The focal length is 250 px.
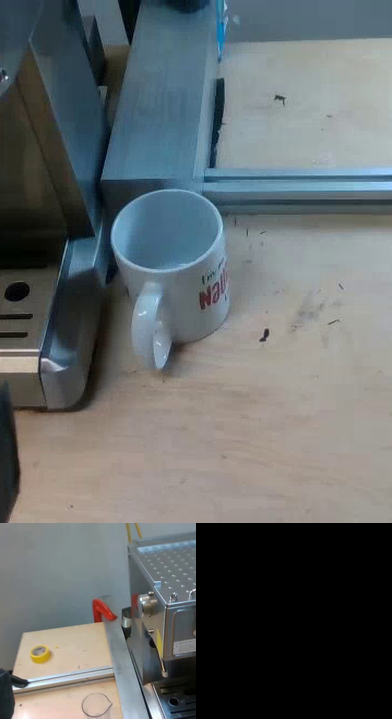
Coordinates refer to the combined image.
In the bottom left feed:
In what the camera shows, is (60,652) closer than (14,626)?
Yes

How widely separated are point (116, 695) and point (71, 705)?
109 millimetres

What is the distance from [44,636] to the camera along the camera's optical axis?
845 millimetres

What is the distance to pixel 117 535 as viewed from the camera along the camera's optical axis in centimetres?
80.7

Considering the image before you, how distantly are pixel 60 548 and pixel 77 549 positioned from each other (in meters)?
0.054

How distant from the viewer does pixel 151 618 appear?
15.83 inches

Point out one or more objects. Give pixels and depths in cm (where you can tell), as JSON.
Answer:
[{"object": "glass", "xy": [96, 704]}, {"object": "yellow tape roll", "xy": [40, 653], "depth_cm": 73.7}, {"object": "rail", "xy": [66, 677], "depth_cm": 63.8}, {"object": "machine", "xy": [184, 584], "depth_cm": 34.7}, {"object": "table", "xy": [69, 645], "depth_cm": 78.5}]

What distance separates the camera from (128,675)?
58.6cm

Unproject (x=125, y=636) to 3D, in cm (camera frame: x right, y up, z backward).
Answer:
(8.1, -4.6, -72.0)

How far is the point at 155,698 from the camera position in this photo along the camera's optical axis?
20.44 inches

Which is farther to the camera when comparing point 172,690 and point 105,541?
point 105,541

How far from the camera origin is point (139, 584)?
44.9 centimetres

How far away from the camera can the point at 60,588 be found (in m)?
0.889

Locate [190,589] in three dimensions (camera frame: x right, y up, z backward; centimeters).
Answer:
(12.5, 4.2, -33.3)

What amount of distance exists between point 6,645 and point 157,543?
74.4cm

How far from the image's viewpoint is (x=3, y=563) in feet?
2.698

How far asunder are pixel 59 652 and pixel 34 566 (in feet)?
0.988

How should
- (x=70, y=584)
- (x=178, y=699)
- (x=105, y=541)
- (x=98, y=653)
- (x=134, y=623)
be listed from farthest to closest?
1. (x=70, y=584)
2. (x=105, y=541)
3. (x=98, y=653)
4. (x=134, y=623)
5. (x=178, y=699)
